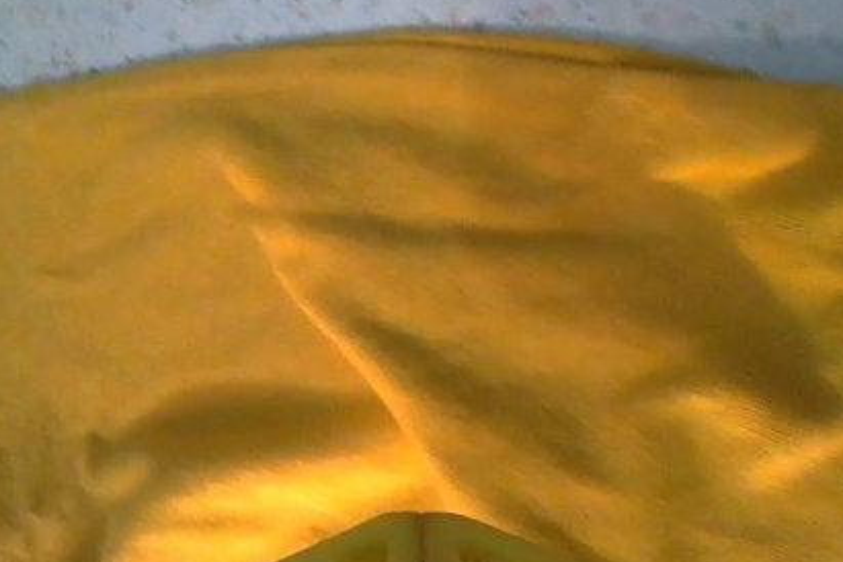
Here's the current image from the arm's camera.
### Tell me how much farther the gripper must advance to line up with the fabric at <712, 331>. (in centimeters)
About 2.9 cm, forward only.

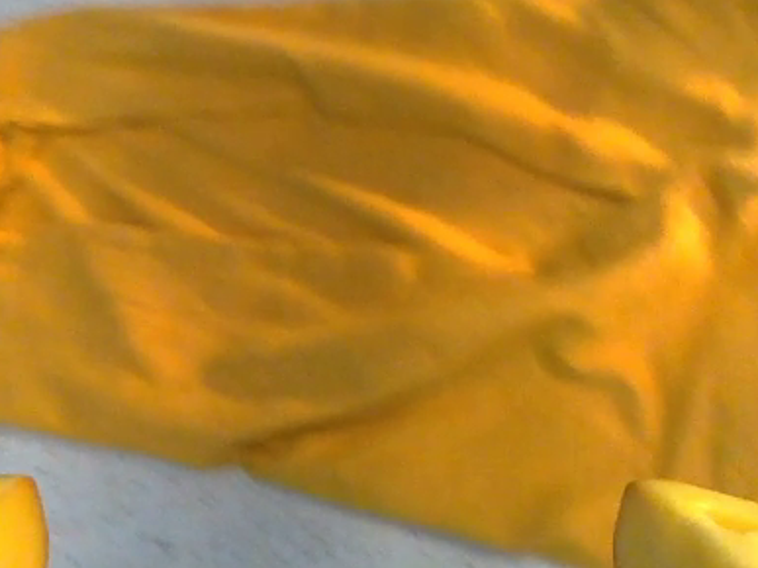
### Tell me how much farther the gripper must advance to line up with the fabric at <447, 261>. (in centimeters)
About 19.0 cm, forward only.

